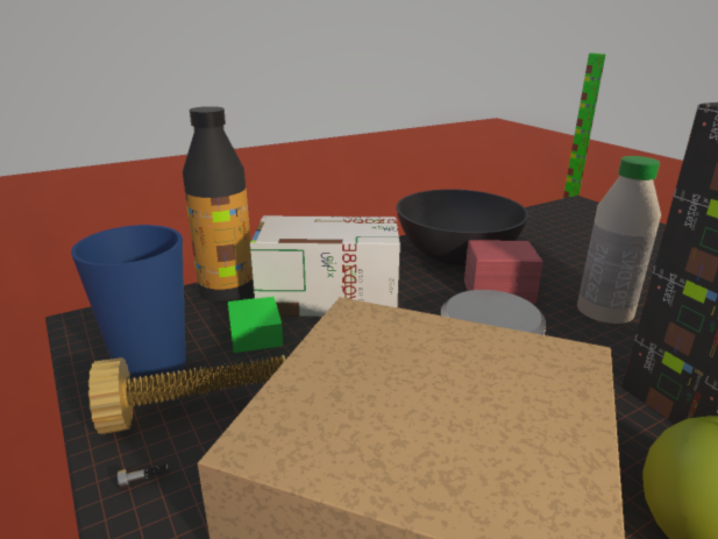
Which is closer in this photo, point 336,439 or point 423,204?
point 336,439

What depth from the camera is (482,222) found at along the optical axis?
67.1 centimetres

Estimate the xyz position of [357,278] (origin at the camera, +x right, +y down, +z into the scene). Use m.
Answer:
(-0.001, 0.008, 0.490)

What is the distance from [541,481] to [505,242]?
33.1 centimetres

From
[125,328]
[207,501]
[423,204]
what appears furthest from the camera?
[423,204]

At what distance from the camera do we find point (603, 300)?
49.5 centimetres

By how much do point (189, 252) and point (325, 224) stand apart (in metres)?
2.482

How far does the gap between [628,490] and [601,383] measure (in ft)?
0.241

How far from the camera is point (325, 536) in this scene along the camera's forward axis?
0.244 metres

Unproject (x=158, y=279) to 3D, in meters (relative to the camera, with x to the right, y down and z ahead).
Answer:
(-0.138, 0.007, 0.377)

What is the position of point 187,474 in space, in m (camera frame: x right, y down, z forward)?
(-0.106, 0.126, 0.336)

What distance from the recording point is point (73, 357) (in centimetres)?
44.6

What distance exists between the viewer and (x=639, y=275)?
0.482m

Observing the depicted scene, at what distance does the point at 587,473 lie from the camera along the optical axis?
25.1cm

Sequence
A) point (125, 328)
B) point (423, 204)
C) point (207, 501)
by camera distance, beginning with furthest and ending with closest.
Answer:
1. point (423, 204)
2. point (125, 328)
3. point (207, 501)

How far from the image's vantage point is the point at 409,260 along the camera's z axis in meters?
0.623

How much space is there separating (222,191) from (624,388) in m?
0.367

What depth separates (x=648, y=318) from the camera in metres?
0.382

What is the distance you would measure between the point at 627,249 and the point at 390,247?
20.5 cm

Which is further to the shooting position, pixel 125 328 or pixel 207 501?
pixel 125 328

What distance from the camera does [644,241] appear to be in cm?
46.6
